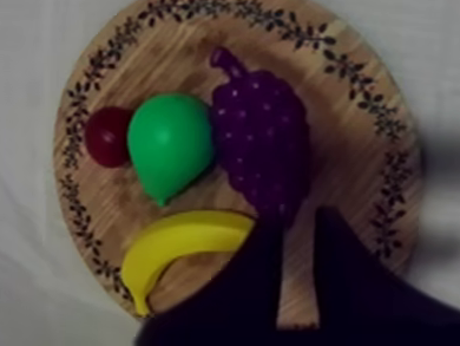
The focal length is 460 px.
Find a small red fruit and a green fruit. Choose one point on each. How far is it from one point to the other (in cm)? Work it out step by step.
Small red fruit: at (109, 122), depth ≈ 34.0 cm
Green fruit: at (169, 134), depth ≈ 31.3 cm
Offset in the image plane ≈ 5.8 cm
Depth offset = 34.0 - 31.3 = 2.7 cm
Total distance = sqrt(offset in the image plane^2 + depth offset^2) = sqrt(5.8^2 + 2.7^2) = 6.4 cm
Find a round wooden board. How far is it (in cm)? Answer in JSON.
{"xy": [142, 61], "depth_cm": 36.8}
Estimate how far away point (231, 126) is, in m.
0.305
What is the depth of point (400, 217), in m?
0.326
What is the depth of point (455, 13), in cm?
31.2
